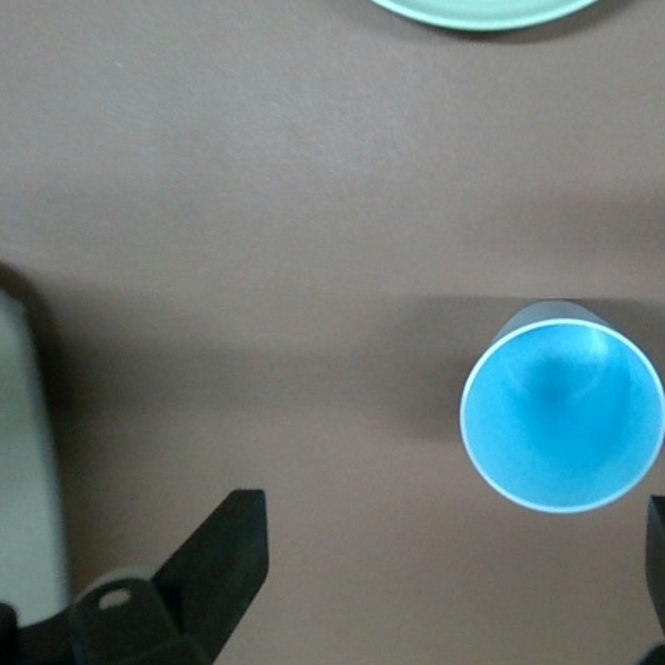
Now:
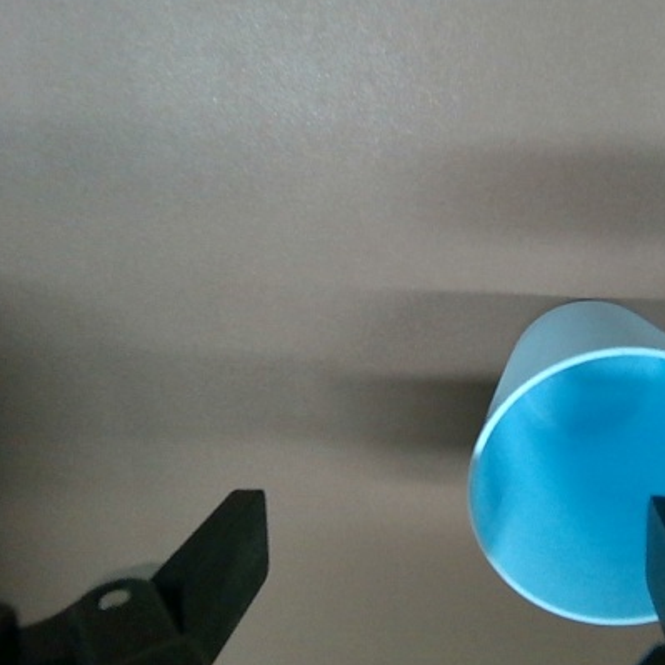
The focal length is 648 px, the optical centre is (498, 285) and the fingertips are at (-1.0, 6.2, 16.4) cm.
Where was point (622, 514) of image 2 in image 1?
[572, 452]
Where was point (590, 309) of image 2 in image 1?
[552, 304]
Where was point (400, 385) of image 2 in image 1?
[417, 366]
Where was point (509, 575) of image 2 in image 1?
[494, 482]
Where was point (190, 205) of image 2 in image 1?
[263, 236]
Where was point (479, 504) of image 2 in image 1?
[470, 436]
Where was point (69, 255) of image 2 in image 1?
[174, 274]
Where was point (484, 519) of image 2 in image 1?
[473, 446]
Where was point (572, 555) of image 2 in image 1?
[537, 473]
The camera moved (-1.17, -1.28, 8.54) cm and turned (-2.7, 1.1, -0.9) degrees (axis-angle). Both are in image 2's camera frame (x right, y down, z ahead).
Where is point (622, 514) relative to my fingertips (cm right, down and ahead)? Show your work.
In image 1: (572, 452)
Lens distortion: small
With the camera's turn undone = (572, 452) rotated by (2.7, -1.1, 0.9) degrees = (556, 421)
Shift in y = 421 − 514 = -93 px
Pixels from centre = 421 − 285 = 136 px
Depth = (focal length × move down − pixels from centre × move ahead) ÷ shift = (648 × (-1.28) − 136 × 8.54) ÷ (-93) = (-829.44 − 1161.44) ÷ (-93) = -1990.88 ÷ (-93) = 21.4 cm
Right of the camera = (x − centre x) × depth ÷ focal length = (622 − 498) × 21.4 ÷ 648 = 4.1 cm
Down from the camera = (y − centre y) × depth ÷ focal length = (514 − 285) × 21.4 ÷ 648 = 7.6 cm
Offset = (right, down, depth) − fingertips = (4.1, 7.6, 21.4) − (-1.0, 6.2, 16.4) = (5.1, 1.4, 5.0) cm
Would closing now pinch that exact spot? no
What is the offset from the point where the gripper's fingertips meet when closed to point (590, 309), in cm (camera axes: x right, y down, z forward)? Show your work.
In image 1: (552, 304)
Lens distortion: small
With the camera's turn undone = (552, 304) rotated by (2.7, -1.1, 0.9) degrees = (539, 274)
Shift in x = 539 − 590 = -51 px
Pixels from centre = 539 − 498 = 41 px
Depth = (focal length × move right − pixels from centre × move ahead) ÷ shift = (648 × (-1.17) − 41 × 8.54) ÷ (-51) = (-758.16 − 350.14) ÷ (-51) = -1108.3 ÷ (-51) = 21.7 cm
Right of the camera = (x − centre x) × depth ÷ focal length = (590 − 498) × 21.7 ÷ 648 = 3.1 cm
Down from the camera = (y − centre y) × depth ÷ focal length = (309 − 285) × 21.7 ÷ 648 = 0.8 cm
Offset = (right, down, depth) − fingertips = (3.1, 0.8, 21.7) − (-1.0, 6.2, 16.4) = (4.1, -5.4, 5.3) cm
Would closing now pinch that exact spot? no
